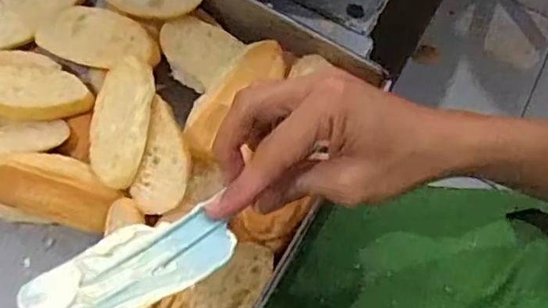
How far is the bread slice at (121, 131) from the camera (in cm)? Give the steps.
Edge pixels: (134, 56), (108, 187)
Actual size ~ 8.8 cm
Size in the image = sqrt((134 - 108)**2 + (187 - 56)**2) = 134 px
Focal length ~ 610 px
Distance = focal length * actual size / size in the image = 610 * 8.8 / 134 = 40.1 cm
